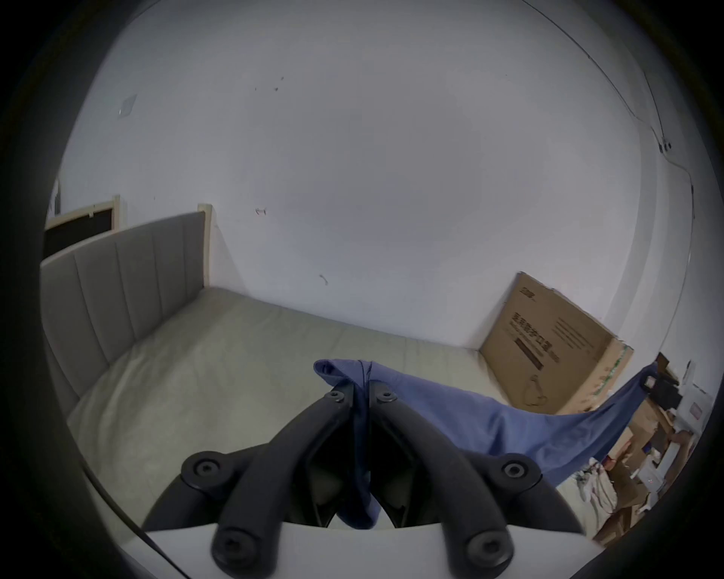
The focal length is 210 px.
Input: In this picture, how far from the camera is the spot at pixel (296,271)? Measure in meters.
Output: 0.909
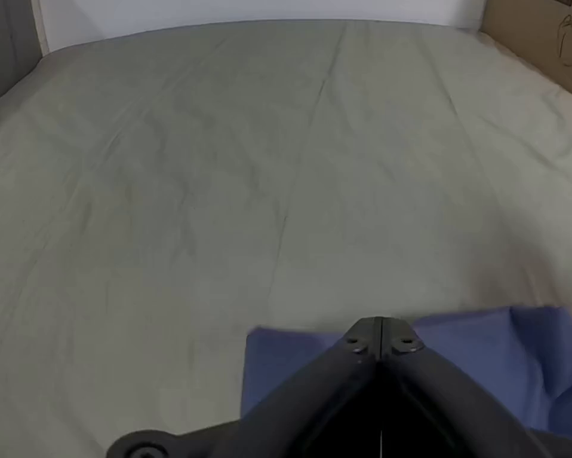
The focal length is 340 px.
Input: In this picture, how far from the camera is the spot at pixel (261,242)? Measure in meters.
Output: 0.311
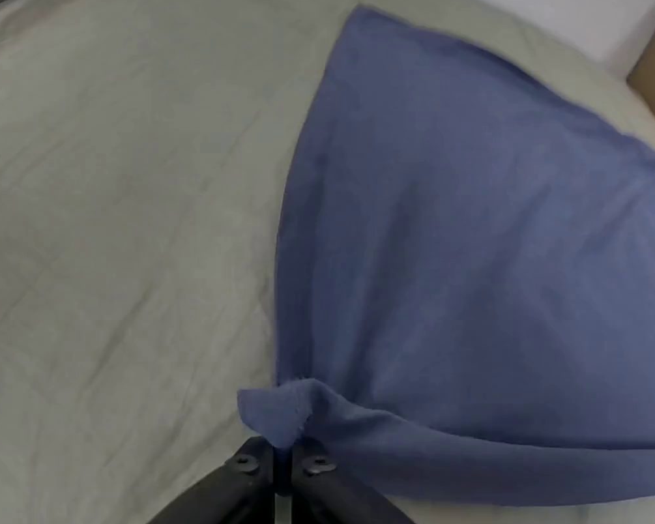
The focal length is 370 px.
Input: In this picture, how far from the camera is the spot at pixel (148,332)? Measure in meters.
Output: 0.129
